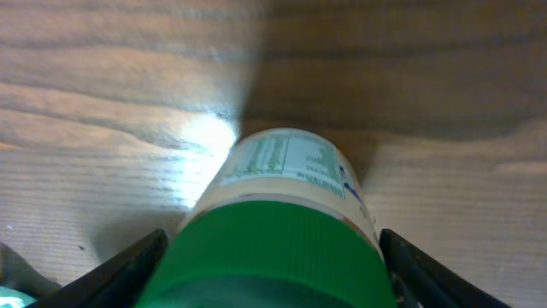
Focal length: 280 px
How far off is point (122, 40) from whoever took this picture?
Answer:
Point (122, 40) sits about 12cm away.
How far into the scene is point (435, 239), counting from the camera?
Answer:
Depth: 14cm.
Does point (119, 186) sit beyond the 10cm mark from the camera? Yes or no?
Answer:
yes
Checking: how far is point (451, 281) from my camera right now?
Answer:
6cm or so.
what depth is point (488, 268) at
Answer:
Somewhere near 14cm.
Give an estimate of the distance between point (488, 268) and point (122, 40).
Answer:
21cm or so.
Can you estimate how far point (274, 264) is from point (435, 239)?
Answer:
About 12cm apart.
